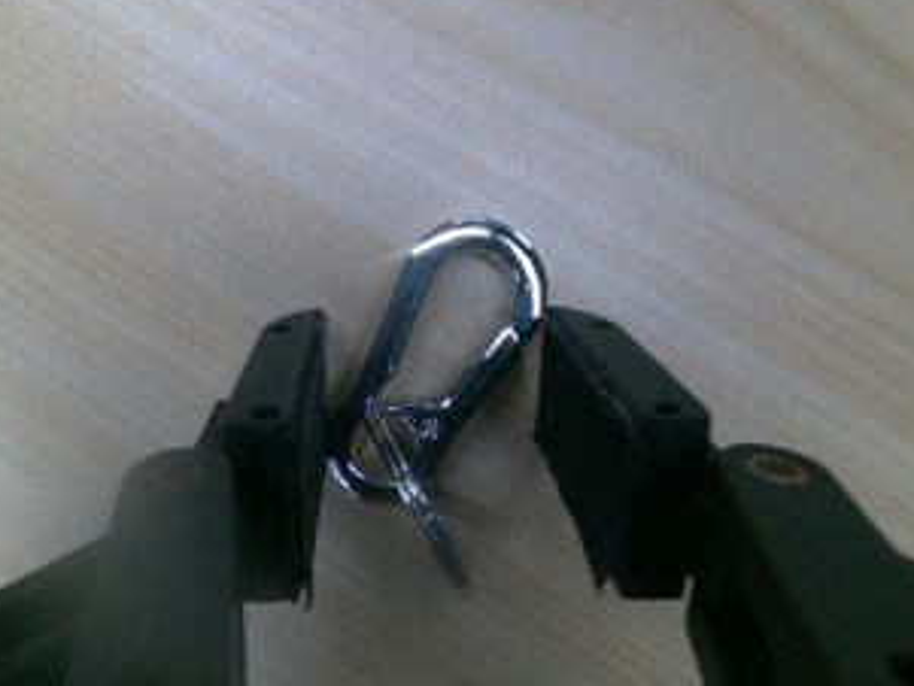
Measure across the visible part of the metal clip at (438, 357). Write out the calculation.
True span ≈ 4.9 cm
Edges: (397, 499), (479, 219)
Apparent span = √((479 − 397)² + (499 − 219)²) = 292 px
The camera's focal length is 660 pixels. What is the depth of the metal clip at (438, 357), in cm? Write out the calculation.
Distance = focal length × true span ÷ apparent span = 660 × 4.9 ÷ 292 = 11.1 cm
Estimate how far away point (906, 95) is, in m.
0.107
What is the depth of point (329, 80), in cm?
10.8
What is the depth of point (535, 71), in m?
0.108
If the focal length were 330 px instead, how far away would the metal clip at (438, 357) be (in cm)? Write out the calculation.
Distance = focal length × true span ÷ apparent span = 330 × 4.9 ÷ 292 = 5.5 cm
